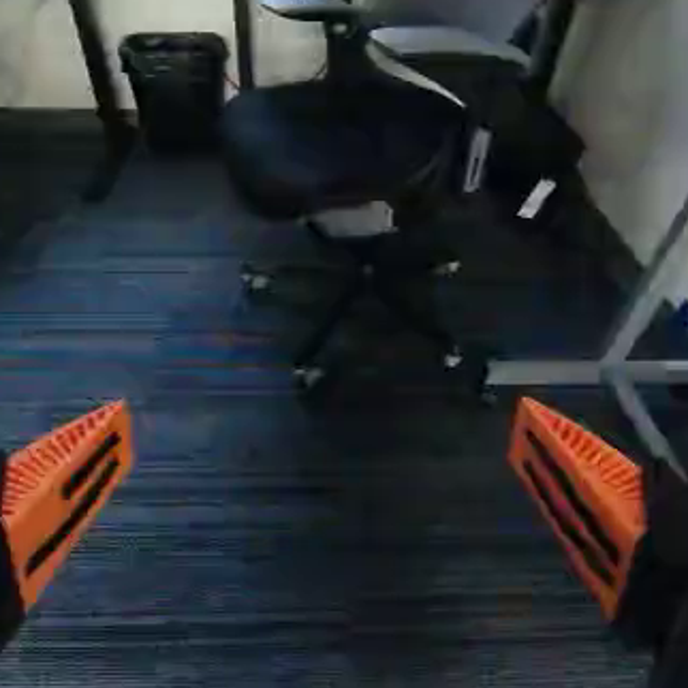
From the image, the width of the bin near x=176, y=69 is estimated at 32 centimetres.
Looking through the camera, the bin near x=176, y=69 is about 181 centimetres away.
